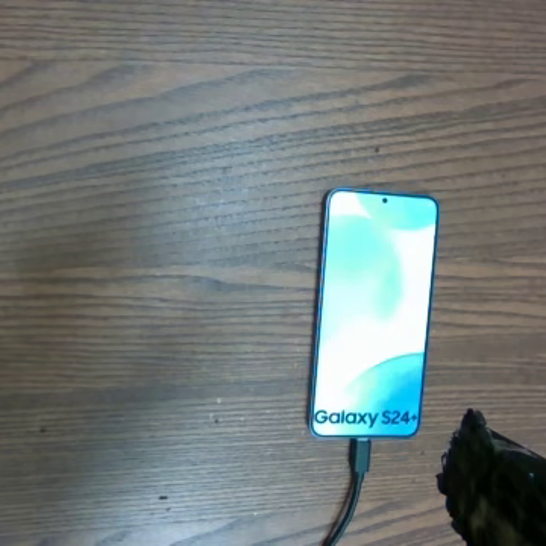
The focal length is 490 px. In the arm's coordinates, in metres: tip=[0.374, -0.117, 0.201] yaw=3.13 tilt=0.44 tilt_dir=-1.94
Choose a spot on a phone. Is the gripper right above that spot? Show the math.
Phone: at (378, 225)
Spot straight below the gripper: (164, 314)
Error right in the image ~ 0.132 m
Error up in the image ~ 0.057 m
Image right, in the arm's axes = (cos(yaw), sin(yaw)) = (cos(3.13), sin(3.13)) = (-1.000, 0.012)
Image up, in the arm's axes = (-sin(yaw), cos(yaw)) = (-0.012, -1.000)
Move = error right * image right + error up * image up = 0.132 * (-1.000, 0.012) + 0.057 * (-0.012, -1.000) = (-0.133, -0.055) m
Goal = tip + move = (0.374, -0.117) + (-0.133, -0.055) = (0.241, -0.172) m
Length of the move = sqrt((-0.133)**2 + (-0.055)**2) = 0.144 m
Lined up (within 0.02 m)? 0.144 >= 0.02, so no
